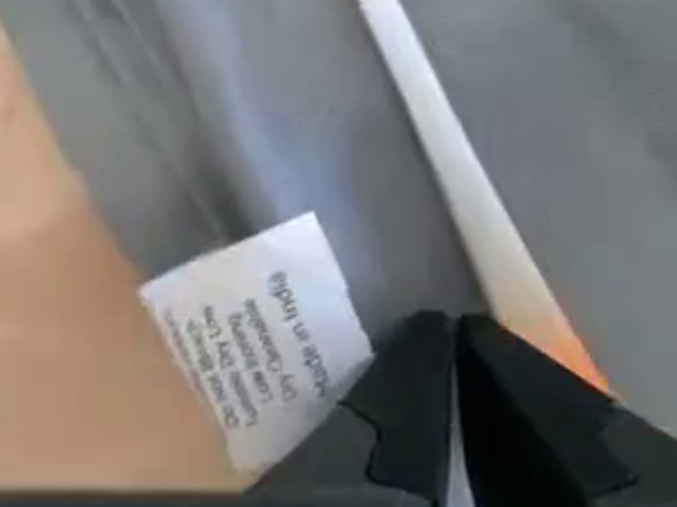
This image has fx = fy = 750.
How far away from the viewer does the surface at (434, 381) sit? ~0.080 m
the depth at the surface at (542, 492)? ~0.067 m
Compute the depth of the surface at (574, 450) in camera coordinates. ~0.065 m
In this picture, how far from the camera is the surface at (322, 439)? ~0.067 m
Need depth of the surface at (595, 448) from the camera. ~0.064 m
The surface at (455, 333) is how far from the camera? ~0.099 m
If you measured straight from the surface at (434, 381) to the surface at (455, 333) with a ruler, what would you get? ~0.021 m
